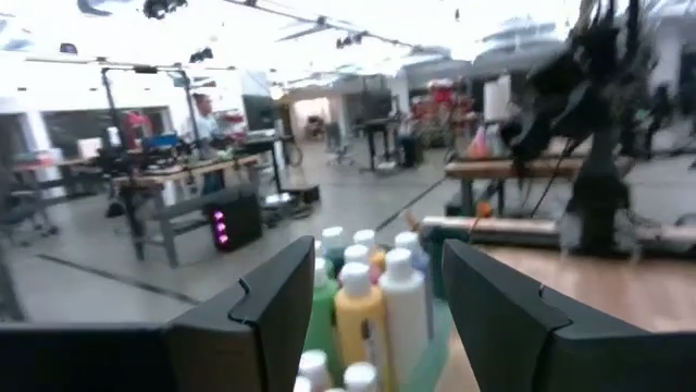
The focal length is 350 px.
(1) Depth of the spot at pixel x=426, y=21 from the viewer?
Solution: About 489.4 centimeters
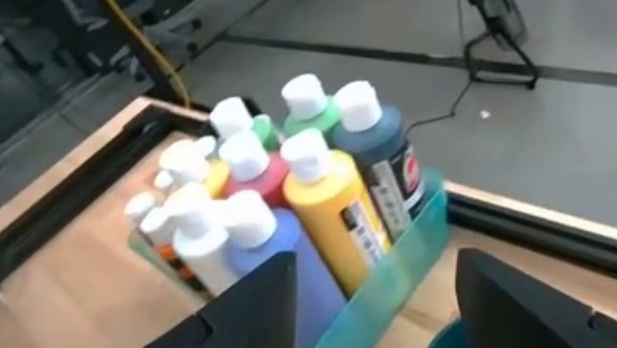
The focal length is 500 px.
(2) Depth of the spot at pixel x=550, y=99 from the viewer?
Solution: About 171.3 centimeters
